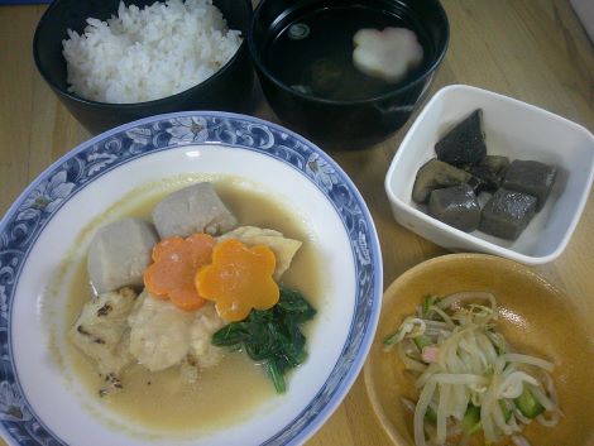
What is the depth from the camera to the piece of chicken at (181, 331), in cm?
25.1
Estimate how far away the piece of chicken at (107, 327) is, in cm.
25.4
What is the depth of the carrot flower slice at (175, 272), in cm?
26.1
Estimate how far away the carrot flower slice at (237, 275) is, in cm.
25.2
